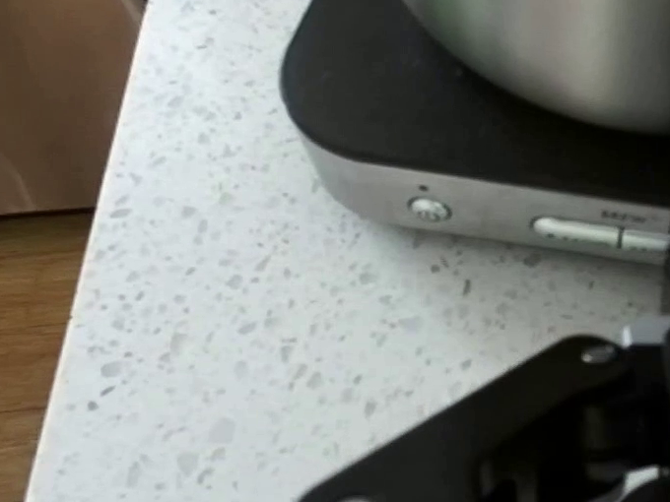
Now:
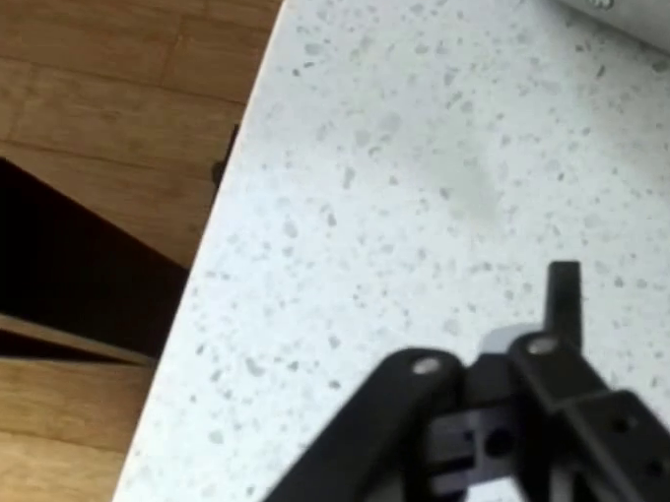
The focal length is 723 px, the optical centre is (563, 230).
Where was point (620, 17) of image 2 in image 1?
[466, 223]
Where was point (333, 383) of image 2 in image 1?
out of view
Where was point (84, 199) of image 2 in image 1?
out of view
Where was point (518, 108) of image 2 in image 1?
[378, 362]
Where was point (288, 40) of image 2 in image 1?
[79, 368]
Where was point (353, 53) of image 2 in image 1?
[162, 359]
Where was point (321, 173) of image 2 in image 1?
out of view
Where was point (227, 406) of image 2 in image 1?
out of view
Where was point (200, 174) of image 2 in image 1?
hidden
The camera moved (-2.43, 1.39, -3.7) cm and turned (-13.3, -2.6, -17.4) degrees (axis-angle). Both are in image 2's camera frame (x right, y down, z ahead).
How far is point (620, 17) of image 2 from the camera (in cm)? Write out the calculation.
Match in image 1: (466, 223)
Lens distortion: small
With the camera's turn undone = (466, 223) rotated by (13.3, 2.6, 17.4) degrees = (529, 30)
Disparity in x = 529 - 620 = -91 px
Pixels from centre = 529 - 563 = -34 px
Depth = (focal length * move right - pixels from centre * move ahead) / disparity = (723 * (-2.43) - (-34) * (-3.7)) / (-91) = (-1756.89 - 125.8) / (-91) = -1882.69 / (-91) = 20.7 cm
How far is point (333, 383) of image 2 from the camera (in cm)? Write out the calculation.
Match in image 1: out of view, so can't triangulate
Depth by eye: about 18.5 cm
